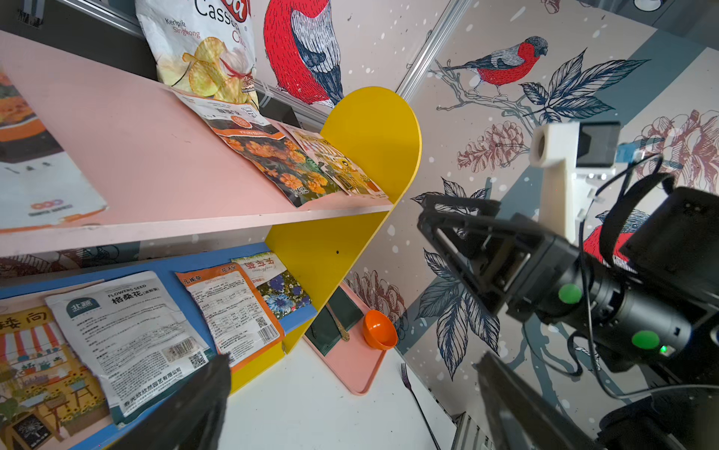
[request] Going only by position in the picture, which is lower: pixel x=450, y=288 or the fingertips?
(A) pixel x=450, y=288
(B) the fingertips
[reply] (B)
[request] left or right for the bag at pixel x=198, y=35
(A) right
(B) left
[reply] (B)
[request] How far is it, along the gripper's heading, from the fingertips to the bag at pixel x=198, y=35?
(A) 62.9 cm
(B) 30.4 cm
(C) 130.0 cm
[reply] (B)
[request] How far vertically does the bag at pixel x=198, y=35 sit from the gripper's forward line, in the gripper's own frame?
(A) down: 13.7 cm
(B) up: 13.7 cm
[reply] (B)
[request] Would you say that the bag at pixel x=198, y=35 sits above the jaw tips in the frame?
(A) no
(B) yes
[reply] (B)
